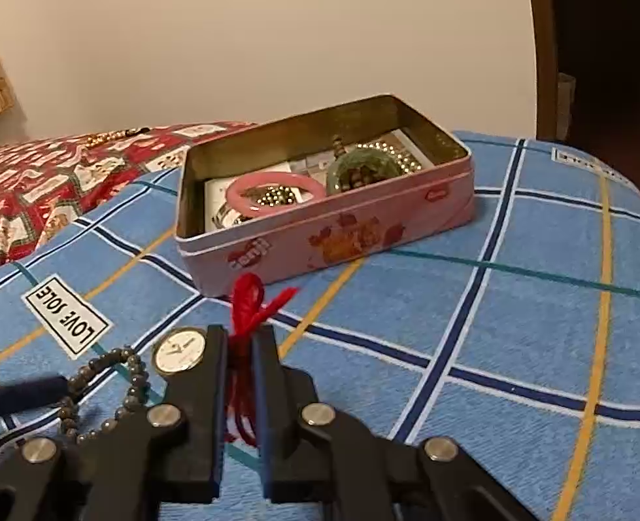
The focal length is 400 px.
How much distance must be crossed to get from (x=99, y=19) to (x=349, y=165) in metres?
1.959

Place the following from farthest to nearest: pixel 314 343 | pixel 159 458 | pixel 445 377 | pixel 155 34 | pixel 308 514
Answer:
pixel 155 34
pixel 314 343
pixel 445 377
pixel 308 514
pixel 159 458

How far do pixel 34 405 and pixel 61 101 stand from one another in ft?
8.055

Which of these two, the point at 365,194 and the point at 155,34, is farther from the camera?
the point at 155,34

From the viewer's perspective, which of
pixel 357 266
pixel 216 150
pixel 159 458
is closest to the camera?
pixel 159 458

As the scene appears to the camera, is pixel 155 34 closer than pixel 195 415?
No

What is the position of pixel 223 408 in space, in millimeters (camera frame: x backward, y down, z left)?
(-82, 33, 20)

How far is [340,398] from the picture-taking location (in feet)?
0.582

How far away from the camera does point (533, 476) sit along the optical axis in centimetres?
12.6

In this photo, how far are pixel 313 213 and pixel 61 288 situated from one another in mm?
206

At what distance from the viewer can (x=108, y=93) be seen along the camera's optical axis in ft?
5.878

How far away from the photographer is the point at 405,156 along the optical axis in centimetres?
33.6

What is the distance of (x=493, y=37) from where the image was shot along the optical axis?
1002mm

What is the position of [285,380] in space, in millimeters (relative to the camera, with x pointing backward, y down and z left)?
(-93, 29, 8)

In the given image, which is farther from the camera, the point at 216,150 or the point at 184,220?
the point at 216,150

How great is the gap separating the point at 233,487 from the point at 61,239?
293 millimetres

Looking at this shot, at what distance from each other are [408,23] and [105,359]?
1256mm

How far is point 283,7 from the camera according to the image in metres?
1.196

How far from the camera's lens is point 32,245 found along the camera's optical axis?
363 mm

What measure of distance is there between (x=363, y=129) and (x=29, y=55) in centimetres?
229.5

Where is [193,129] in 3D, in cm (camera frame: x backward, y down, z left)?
(-60.8, -21.5, 20.2)

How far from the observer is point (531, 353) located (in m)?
0.173

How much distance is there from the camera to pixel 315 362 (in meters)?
0.197
